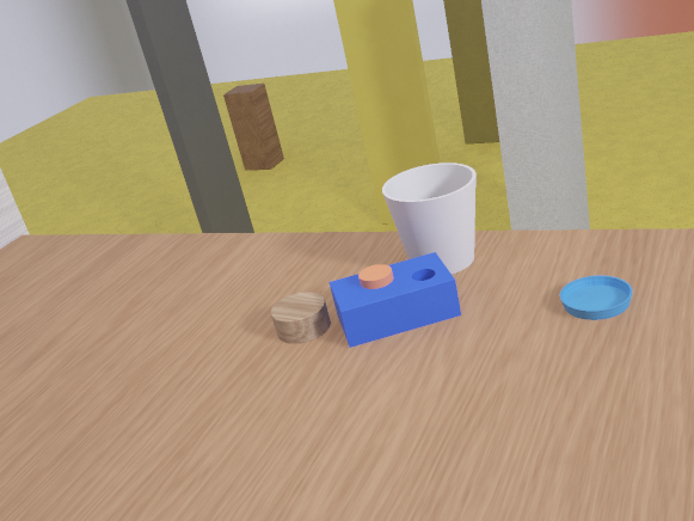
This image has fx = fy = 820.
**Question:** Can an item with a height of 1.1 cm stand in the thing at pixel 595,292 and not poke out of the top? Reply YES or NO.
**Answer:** NO.

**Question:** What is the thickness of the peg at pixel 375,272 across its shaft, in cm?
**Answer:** About 2.8 cm.

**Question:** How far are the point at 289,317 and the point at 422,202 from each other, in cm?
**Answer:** About 15.0 cm.

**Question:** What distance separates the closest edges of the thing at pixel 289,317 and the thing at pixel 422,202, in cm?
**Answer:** About 9.4 cm.

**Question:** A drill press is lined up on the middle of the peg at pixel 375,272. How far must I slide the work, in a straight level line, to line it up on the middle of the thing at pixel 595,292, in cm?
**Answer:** About 17.6 cm.

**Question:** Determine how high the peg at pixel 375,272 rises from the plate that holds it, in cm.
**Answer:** About 0.8 cm.

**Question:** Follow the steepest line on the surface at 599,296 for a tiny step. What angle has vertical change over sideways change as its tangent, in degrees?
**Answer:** About 0°.

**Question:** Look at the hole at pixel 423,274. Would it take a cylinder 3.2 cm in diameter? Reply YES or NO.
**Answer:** NO.

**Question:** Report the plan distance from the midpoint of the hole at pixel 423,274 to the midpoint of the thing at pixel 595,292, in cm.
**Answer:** About 13.7 cm.

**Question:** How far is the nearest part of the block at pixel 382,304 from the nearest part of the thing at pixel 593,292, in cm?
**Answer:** About 8.1 cm.

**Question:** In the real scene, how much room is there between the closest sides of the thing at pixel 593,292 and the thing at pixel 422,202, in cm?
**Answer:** About 10.6 cm.

